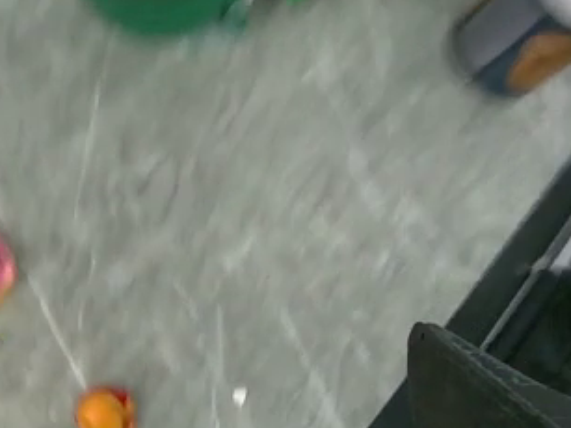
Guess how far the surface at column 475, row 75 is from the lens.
Depth: 20.2 inches.
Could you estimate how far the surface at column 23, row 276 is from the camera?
Maybe 16.1 inches.
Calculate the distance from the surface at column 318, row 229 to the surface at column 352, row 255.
Straight line: 1.1 inches.
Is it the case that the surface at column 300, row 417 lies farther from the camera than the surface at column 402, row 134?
no
